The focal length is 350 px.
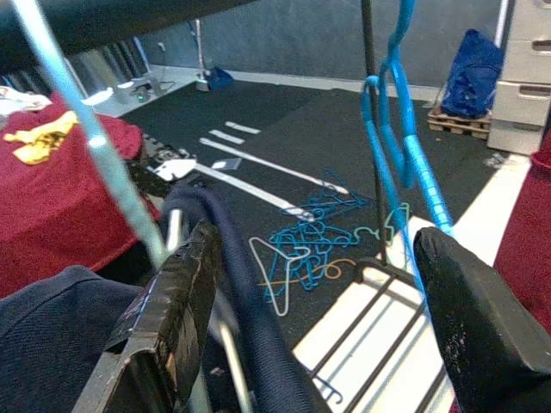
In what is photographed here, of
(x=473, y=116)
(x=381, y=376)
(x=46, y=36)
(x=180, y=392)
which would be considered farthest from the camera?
(x=473, y=116)

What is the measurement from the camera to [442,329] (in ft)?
0.273

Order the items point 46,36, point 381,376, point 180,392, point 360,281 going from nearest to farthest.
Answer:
1. point 180,392
2. point 46,36
3. point 381,376
4. point 360,281

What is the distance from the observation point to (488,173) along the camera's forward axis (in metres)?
1.382

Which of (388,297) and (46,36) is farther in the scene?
(388,297)

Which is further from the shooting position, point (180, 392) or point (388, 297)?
point (388, 297)

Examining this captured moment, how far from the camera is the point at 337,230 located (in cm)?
125.5

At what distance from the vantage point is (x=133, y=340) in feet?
0.206

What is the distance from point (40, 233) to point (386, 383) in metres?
0.992

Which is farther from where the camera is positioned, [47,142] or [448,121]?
[448,121]

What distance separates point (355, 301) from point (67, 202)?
889 mm

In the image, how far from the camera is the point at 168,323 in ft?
0.221

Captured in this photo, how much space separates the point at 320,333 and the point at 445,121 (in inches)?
47.35

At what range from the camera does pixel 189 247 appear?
89 millimetres

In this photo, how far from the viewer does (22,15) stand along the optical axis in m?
0.085

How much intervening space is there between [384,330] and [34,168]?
112.7cm

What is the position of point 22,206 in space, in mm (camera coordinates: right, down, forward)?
(-714, 5, 976)

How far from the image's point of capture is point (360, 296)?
1.044m

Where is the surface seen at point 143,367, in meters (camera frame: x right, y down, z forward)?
(-0.024, 0.029, 0.062)

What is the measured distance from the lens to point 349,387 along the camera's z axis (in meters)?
0.849

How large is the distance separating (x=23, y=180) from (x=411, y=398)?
1194 millimetres

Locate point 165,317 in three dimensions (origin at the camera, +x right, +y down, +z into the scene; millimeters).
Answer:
(-22, 22, 68)

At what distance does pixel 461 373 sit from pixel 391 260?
1105mm
